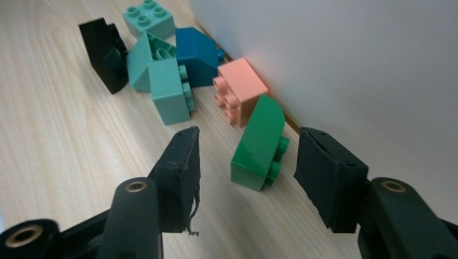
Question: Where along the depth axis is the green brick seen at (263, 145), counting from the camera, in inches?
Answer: 4.9 inches

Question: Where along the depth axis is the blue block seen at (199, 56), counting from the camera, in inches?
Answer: 6.3 inches

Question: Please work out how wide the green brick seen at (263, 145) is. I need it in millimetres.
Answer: 25 millimetres

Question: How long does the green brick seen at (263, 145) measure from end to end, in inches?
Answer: 1.9 inches

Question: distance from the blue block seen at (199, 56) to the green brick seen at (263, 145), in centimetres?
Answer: 7.9 centimetres

